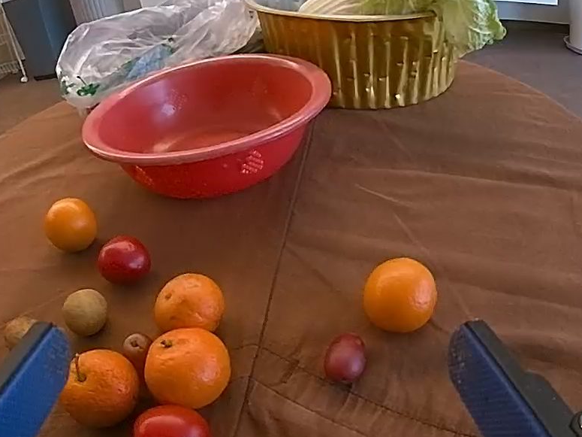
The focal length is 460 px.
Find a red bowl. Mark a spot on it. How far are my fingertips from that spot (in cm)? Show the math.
Where the fingertips would meet: pixel (261, 320), depth ≈ 12.9 cm
Red bowl: pixel (212, 128), depth ≈ 42.0 cm
Forward = object depth − fingertip depth = 42.0 − 12.9 = 29.1 cm
Right of the fingertips ≈ -4.3 cm
Down from the fingertips ≈ -9.6 cm
Distance = √(forward² + right² + down²) = √(29.1² + (-4.3)² + (-9.6)²) = 30.9 cm
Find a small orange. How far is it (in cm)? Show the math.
Pixel: (399, 290)
Opposite edges: (400, 257), (400, 332)
Span in the image = 332 − 257 = 75 px
Real span ≈ 3.5 cm
Depth = focal length × real span ÷ span in the image = 460 × 3.5 ÷ 75 = 21.5 cm
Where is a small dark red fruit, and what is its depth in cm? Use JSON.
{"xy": [345, 352], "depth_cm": 19.1}
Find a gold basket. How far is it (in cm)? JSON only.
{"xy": [387, 59], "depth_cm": 38.4}
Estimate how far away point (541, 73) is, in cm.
155.3
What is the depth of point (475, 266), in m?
0.237
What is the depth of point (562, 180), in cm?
28.4
